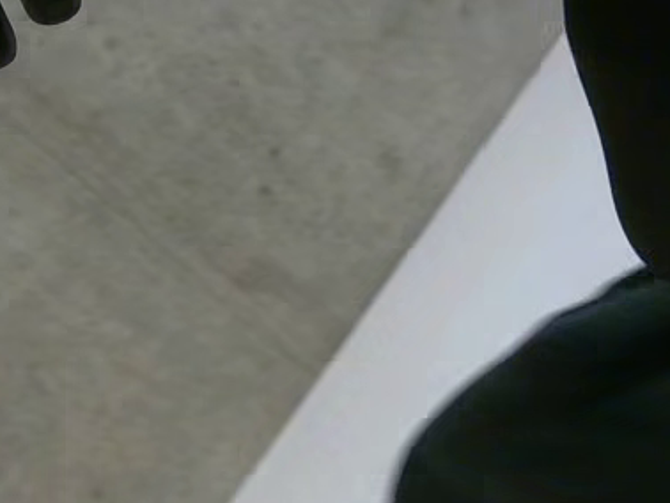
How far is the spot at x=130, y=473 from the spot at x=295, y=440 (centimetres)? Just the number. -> 14.7
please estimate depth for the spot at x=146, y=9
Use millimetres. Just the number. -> 644
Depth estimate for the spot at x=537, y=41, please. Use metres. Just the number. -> 0.808
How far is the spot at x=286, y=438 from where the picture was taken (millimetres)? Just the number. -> 624
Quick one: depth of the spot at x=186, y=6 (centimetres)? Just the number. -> 65.9
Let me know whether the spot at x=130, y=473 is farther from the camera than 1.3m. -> no
